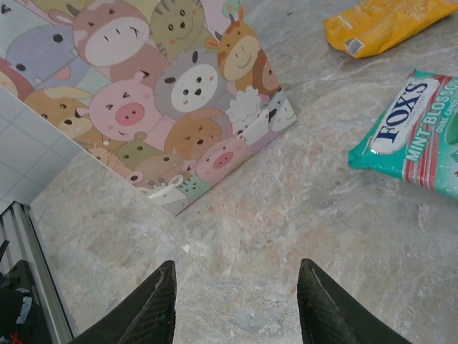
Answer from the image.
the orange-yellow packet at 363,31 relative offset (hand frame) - 6.8 inches right, 3.1 inches up, 13.9 inches forward
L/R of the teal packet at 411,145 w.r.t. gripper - right
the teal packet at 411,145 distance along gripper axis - 6.6 inches
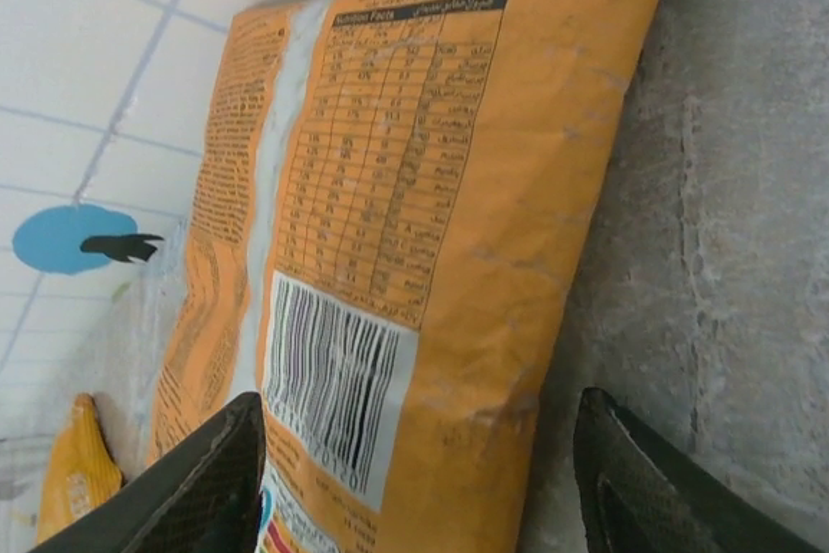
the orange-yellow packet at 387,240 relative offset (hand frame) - 0.2 inches left, 1.1 inches up, 0.5 inches forward
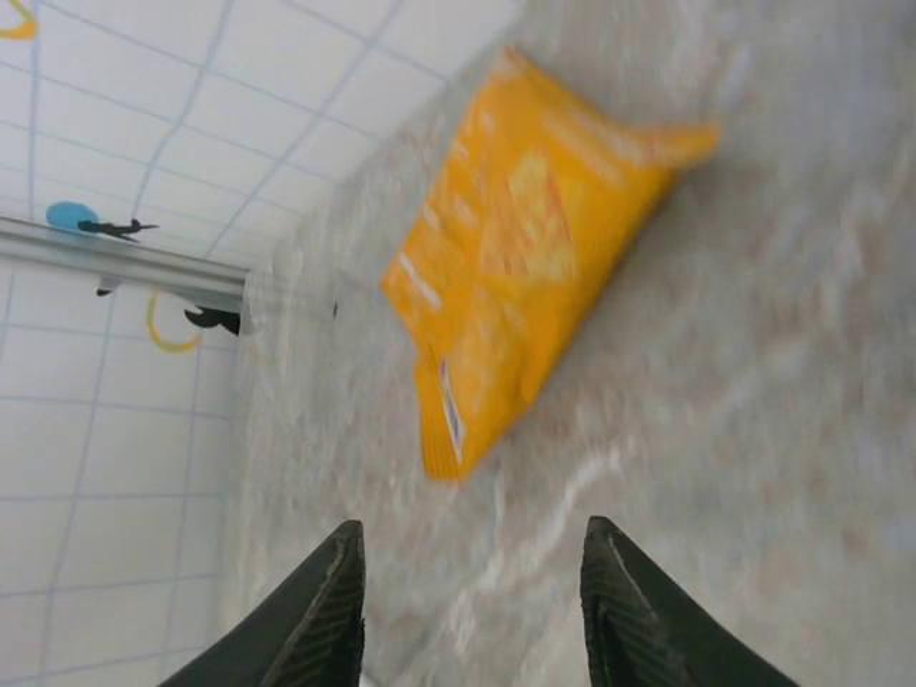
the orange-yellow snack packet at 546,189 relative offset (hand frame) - 0.9 inches right, 1.6 inches up, 4.2 inches forward
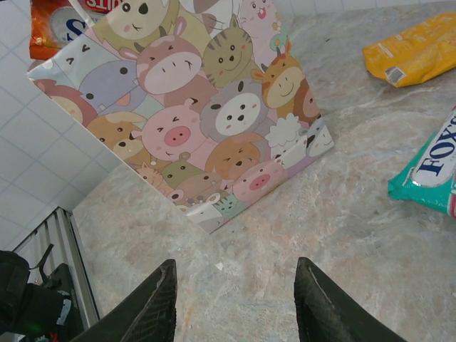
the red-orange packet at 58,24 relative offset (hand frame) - 6.1 inches left, 3.3 inches up, 7.9 inches forward
